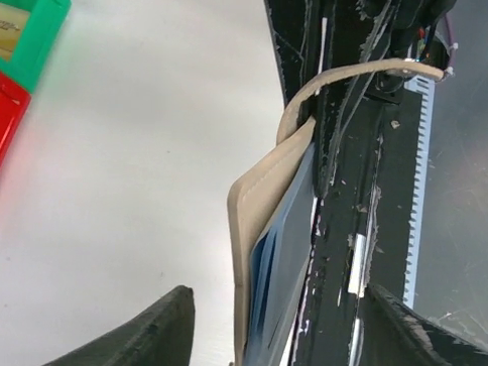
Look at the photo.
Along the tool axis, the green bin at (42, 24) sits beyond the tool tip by 14 inches.
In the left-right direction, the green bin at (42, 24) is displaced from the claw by 9 inches left.
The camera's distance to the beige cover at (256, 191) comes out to 5 inches.
